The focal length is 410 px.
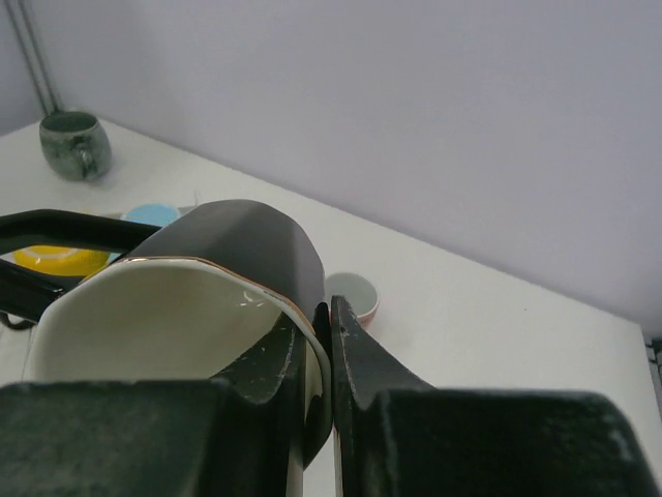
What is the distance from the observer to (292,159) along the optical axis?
0.696m

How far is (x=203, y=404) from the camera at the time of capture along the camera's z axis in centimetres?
3.3

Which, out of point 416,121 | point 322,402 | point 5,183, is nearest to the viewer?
point 322,402

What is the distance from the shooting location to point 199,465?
0.031 meters

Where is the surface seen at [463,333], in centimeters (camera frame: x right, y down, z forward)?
(17.9, 11.0, 54.5)

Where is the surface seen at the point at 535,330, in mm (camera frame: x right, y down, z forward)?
(289, 111, 569)

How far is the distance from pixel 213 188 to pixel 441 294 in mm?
415

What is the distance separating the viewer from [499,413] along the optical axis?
33 millimetres

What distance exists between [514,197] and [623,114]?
15.9 centimetres

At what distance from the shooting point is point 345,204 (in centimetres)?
70.8

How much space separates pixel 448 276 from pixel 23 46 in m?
0.874

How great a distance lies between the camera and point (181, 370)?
147 mm

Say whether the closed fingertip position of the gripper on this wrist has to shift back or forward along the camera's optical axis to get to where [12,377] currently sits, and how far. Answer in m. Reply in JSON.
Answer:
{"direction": "forward", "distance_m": 0.262}

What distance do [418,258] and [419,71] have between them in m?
0.273

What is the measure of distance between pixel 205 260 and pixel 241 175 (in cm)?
67.2

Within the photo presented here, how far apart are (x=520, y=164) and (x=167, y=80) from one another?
591 millimetres

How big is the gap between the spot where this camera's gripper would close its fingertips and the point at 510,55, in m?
0.470

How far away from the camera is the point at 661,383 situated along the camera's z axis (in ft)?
1.829

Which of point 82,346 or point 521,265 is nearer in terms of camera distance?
point 82,346

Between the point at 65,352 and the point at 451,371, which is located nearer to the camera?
the point at 65,352

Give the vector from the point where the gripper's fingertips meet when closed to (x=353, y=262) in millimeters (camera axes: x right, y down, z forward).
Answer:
(37, -4, 467)

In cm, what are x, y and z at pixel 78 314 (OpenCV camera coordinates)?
(-6.9, 1.7, 11.0)

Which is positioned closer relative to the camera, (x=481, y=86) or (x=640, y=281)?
(x=481, y=86)

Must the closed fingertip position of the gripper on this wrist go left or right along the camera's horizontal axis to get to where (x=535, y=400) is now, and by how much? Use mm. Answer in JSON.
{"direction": "right", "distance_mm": 21}

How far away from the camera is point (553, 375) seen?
0.516 m

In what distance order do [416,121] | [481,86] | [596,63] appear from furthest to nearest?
1. [416,121]
2. [481,86]
3. [596,63]

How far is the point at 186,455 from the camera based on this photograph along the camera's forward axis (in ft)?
0.101
